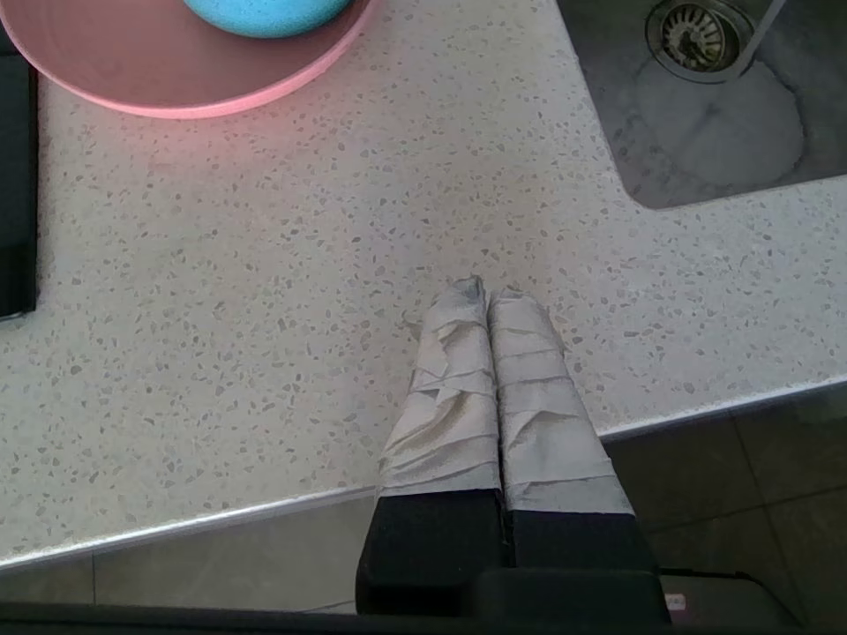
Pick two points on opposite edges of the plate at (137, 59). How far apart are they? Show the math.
Physical span: about 14.7 cm
Edge pixels: (27, 59), (336, 59)
Apparent span = 336 - 27 = 309 px
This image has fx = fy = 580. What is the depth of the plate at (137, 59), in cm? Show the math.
Distance = focal length * physical span / apparent span = 580 * 14.7 / 309 = 27.6 cm
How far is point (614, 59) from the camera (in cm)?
31.8
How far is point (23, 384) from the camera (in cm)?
26.1
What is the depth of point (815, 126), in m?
0.307
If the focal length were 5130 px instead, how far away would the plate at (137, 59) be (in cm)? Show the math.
Distance = focal length * physical span / apparent span = 5130 * 14.7 / 309 = 244.0 cm
